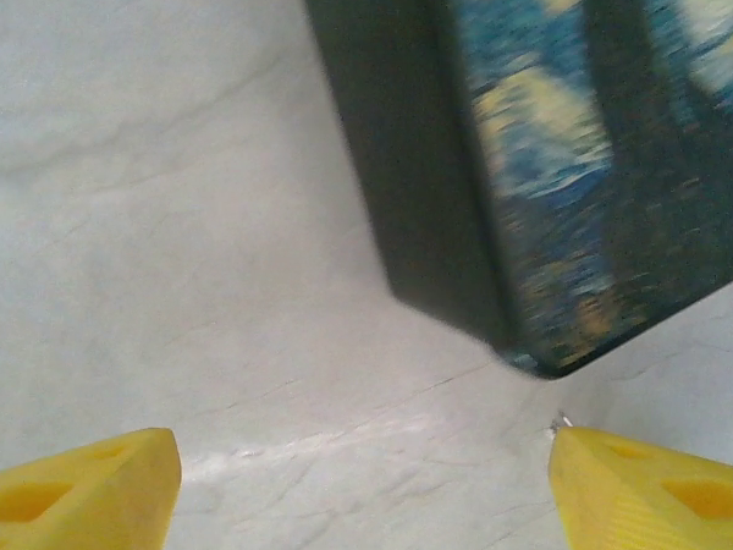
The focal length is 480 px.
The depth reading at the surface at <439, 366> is 8.6 in.
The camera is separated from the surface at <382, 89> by 5.5 in.
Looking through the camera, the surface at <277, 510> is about 7.9 in away.
